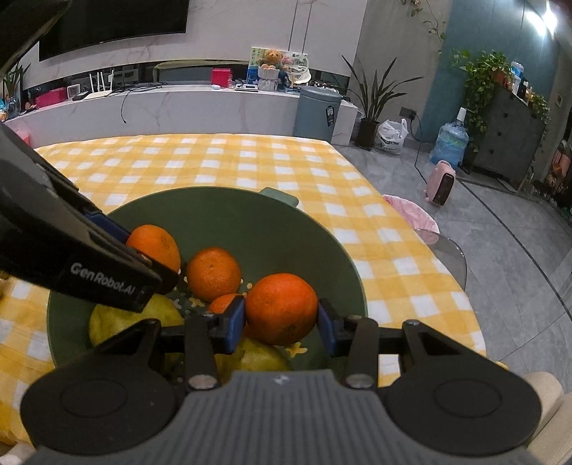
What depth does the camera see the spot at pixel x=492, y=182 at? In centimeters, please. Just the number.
212.6

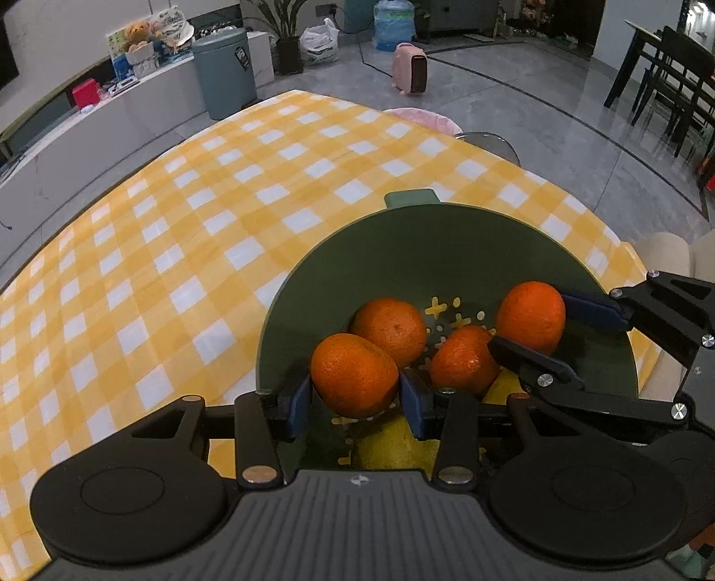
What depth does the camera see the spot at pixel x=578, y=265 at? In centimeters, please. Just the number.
17.0

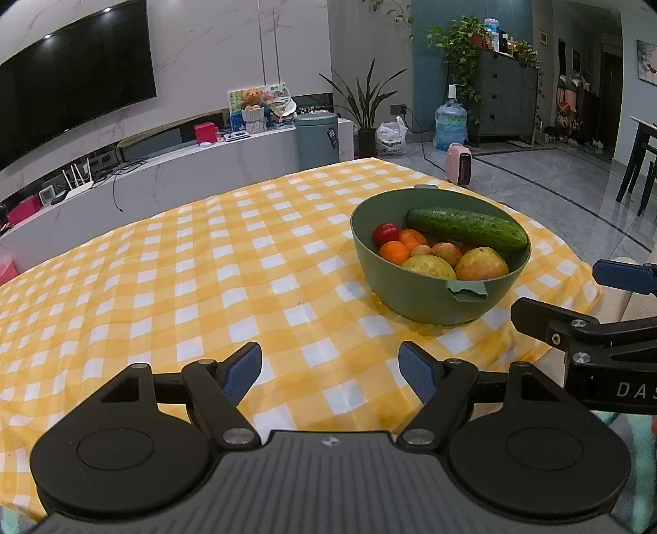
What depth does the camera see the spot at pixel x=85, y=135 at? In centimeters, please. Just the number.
130.5

